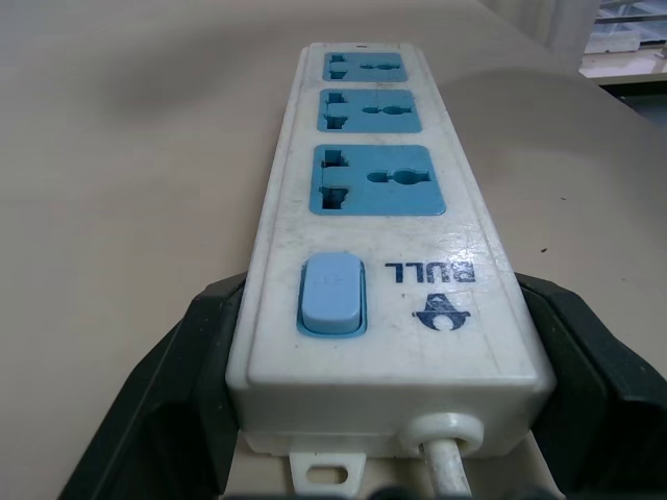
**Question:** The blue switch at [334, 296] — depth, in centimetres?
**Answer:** 7.6

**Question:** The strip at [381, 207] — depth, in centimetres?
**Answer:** 10.1

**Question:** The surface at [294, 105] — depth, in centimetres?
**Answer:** 14.7

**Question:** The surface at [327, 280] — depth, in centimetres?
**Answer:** 7.9

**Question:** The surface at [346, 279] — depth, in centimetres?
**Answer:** 7.9

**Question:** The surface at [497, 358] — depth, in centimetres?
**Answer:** 7.0

